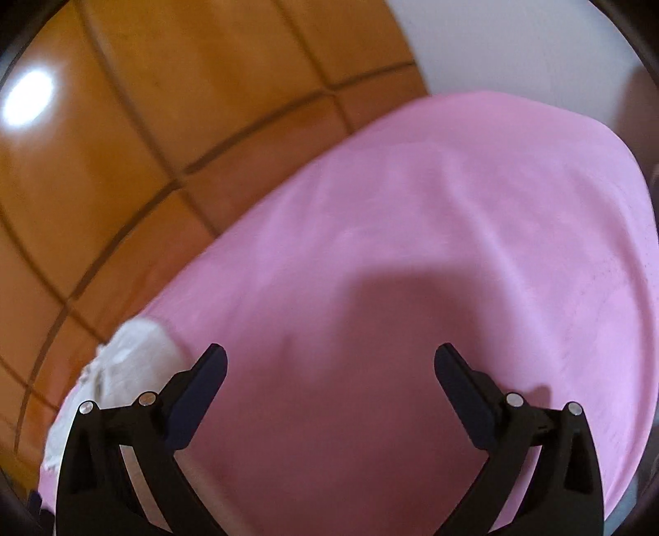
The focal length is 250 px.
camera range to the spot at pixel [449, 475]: 77 millimeters
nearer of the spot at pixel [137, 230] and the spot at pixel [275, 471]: the spot at pixel [275, 471]
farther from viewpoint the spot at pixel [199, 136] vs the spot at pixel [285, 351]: the spot at pixel [199, 136]
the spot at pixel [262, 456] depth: 118 millimeters
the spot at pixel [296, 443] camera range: 119 millimeters
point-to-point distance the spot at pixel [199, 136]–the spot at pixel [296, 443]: 422 millimeters
